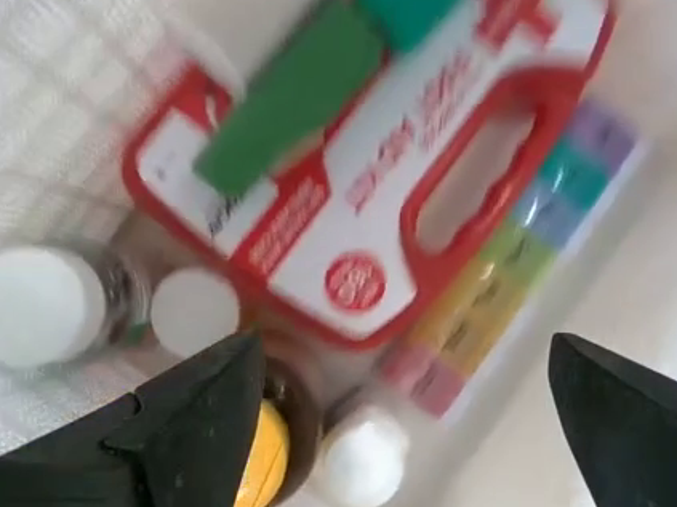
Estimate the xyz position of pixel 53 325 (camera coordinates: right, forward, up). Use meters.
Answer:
(-0.117, 0.219, -0.030)

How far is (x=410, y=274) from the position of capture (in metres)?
0.256

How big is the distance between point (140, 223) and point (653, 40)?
0.999ft

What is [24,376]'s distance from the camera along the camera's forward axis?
0.735ft

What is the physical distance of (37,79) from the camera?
0.198m

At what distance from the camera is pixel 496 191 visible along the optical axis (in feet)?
0.917

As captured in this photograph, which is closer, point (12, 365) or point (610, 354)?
point (610, 354)

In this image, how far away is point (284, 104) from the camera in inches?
9.28

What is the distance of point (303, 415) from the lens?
22.8cm

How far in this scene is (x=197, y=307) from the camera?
0.266 meters

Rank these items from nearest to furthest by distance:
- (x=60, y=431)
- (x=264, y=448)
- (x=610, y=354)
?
(x=60, y=431)
(x=610, y=354)
(x=264, y=448)

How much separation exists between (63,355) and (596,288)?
0.302m

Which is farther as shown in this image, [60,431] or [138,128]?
[138,128]

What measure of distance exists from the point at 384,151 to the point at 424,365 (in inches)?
5.27

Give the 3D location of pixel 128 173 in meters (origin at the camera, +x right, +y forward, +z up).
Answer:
(-0.100, 0.254, 0.038)

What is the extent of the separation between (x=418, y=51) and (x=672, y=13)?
5.55 inches

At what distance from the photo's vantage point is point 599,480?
0.085m
